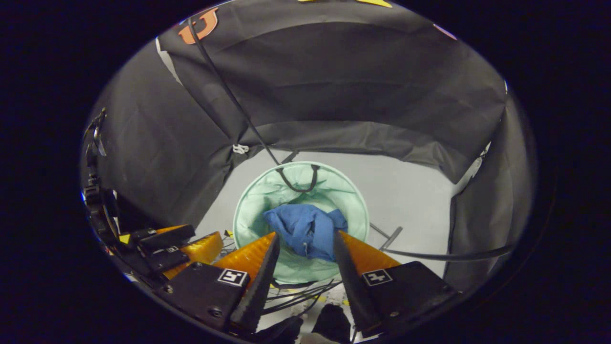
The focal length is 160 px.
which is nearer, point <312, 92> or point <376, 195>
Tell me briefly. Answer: Point <312, 92>, it seems.
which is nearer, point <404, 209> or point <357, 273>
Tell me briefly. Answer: Point <357, 273>, it seems.
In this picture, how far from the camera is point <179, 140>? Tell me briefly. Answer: Roughly 73.8cm from the viewpoint.
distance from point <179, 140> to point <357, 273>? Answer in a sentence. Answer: It comes to 115.6cm.
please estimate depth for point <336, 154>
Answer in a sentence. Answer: Point <336, 154> sits about 92.9cm away.
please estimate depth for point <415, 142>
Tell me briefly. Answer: About 70.6cm.
